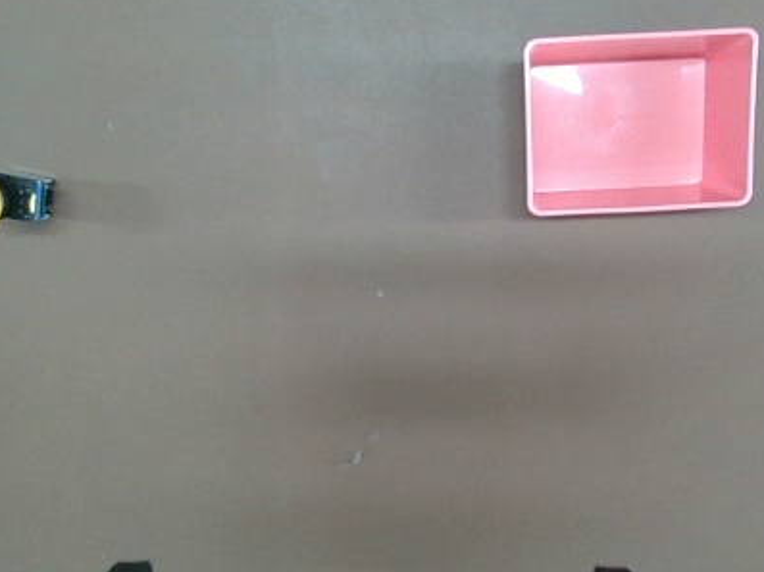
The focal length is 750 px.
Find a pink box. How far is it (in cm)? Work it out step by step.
Location: (641, 118)
Edge pixels: (528, 126), (753, 117)
Size in the image = sqrt((753 - 528)^2 + (126 - 117)^2) = 225 px
Actual size: about 14.9 cm
Distance = focal length * actual size / size in the image = 750 * 14.9 / 225 = 49.7 cm
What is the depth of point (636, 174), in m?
0.542
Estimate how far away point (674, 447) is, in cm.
59.1
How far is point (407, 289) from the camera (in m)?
0.565
